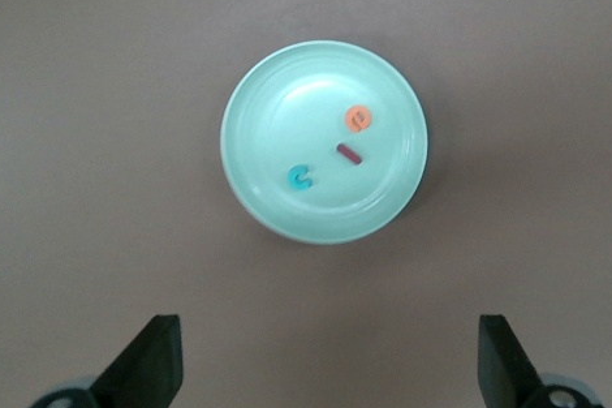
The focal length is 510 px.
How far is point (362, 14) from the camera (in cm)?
49.0
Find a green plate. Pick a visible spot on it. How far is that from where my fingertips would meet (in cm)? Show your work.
Where the fingertips would meet: at (331, 325), depth: about 16.4 cm
Green plate: at (288, 125), depth: about 50.1 cm
Ahead = object depth - fingertip depth = 50.1 - 16.4 = 33.7 cm
Right of the fingertips: about -6.4 cm
Down from the fingertips: about -7.1 cm
Total distance = sqrt(ahead^2 + right^2 + down^2) = sqrt(33.7^2 + (-6.4)^2 + (-7.1)^2) = 35.0 cm
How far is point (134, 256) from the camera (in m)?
0.525
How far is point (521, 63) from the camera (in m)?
0.500
